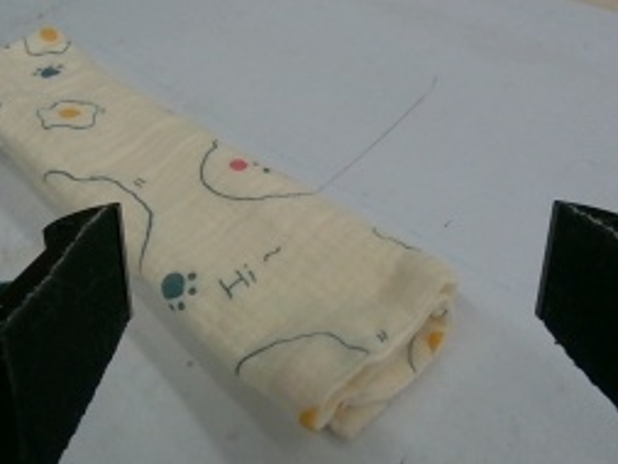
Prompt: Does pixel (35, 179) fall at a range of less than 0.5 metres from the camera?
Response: yes

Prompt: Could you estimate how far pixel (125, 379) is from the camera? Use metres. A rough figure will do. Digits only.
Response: 0.19

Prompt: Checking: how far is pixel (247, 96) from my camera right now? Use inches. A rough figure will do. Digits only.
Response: 11

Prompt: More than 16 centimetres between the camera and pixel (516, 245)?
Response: yes

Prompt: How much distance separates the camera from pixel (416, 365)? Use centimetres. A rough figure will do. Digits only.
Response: 18

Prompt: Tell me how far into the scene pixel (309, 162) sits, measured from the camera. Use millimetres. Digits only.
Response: 256

